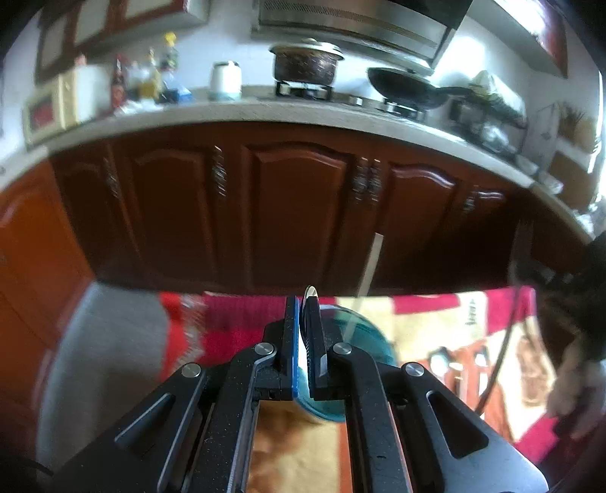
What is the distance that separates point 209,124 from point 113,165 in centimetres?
36.7

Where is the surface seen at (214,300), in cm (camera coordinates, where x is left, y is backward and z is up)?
(12.7, -33.0, -7.8)

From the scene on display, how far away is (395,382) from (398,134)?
62.0 centimetres

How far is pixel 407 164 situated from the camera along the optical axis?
1.979ft

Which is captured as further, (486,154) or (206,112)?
(486,154)

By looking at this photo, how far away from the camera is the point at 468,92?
40.8 cm

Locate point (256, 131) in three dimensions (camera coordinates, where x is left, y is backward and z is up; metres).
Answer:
(0.110, -0.534, 0.297)

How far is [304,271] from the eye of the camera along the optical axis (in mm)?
861

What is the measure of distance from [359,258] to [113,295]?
116.8 cm

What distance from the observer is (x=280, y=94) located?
2.247 feet

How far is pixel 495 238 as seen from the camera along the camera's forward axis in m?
0.782

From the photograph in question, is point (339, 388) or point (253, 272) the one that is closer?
point (339, 388)

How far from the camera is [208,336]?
327 millimetres

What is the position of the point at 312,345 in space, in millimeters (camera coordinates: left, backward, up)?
(-5, -82, -36)

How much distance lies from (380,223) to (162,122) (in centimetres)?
72.2

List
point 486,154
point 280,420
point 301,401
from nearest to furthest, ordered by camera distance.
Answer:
point 301,401, point 280,420, point 486,154

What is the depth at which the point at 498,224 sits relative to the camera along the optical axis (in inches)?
29.02

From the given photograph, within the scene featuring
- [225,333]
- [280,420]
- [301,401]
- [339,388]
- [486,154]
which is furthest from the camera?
[486,154]

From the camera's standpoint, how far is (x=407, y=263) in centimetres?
85.6

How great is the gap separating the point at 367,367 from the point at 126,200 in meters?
0.846

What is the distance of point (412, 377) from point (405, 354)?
1.095ft

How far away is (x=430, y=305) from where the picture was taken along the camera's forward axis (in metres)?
0.359

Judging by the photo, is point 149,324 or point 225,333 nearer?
point 225,333
